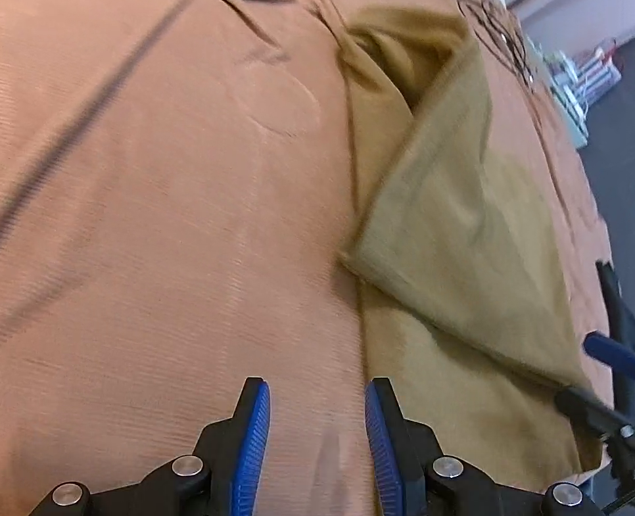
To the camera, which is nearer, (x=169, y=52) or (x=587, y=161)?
(x=169, y=52)

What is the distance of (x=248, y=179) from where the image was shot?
0.168 metres

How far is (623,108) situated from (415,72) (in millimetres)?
1896

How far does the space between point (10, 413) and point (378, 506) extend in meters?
0.146

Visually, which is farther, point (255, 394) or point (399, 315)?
point (399, 315)

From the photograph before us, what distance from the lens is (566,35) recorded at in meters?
1.369

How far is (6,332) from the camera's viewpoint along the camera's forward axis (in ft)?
0.284

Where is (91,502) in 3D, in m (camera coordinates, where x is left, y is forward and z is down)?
(0.043, 0.058, 0.046)

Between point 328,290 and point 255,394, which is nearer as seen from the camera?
point 255,394

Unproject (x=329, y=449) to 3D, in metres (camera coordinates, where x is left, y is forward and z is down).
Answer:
(-0.005, 0.146, 0.075)

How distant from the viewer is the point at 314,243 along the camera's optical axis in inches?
7.04

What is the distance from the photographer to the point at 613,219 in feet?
4.531

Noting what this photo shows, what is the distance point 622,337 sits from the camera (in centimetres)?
52.9

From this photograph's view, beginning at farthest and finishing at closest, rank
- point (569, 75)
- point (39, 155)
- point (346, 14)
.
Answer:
point (569, 75) > point (346, 14) > point (39, 155)

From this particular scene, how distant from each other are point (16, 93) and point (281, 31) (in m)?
0.167

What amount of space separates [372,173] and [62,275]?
0.520ft

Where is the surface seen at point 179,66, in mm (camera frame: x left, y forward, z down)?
(63, 164, -89)

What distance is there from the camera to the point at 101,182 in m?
0.125

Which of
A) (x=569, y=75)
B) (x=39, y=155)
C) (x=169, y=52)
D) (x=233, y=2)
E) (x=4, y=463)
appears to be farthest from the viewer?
(x=569, y=75)

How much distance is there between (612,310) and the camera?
0.547 m

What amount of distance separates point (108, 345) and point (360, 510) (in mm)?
118

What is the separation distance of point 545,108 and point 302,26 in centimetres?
72.7

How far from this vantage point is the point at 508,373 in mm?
220
